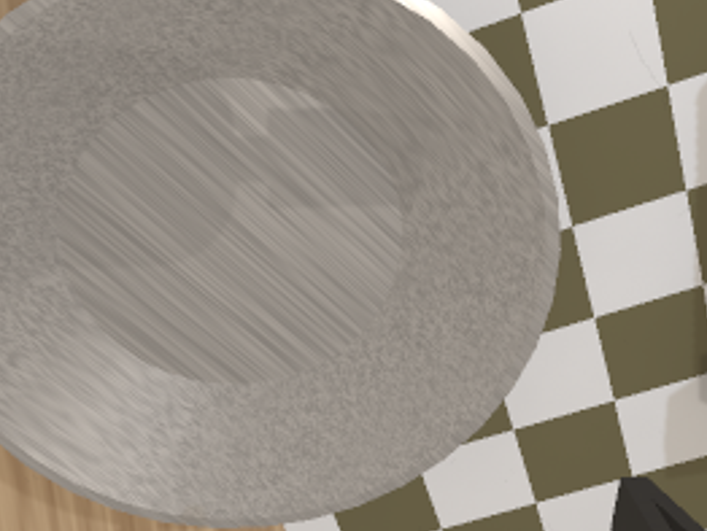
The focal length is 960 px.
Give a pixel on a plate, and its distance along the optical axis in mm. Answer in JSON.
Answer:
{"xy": [228, 233], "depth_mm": 224}

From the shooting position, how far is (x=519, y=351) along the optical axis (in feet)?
0.742

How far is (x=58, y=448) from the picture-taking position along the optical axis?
0.230 metres

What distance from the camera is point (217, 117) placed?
0.690 ft

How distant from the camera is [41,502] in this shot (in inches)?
10.32

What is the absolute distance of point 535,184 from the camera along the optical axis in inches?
8.15

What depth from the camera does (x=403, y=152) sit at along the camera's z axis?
0.216 meters

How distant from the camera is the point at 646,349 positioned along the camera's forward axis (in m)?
0.256
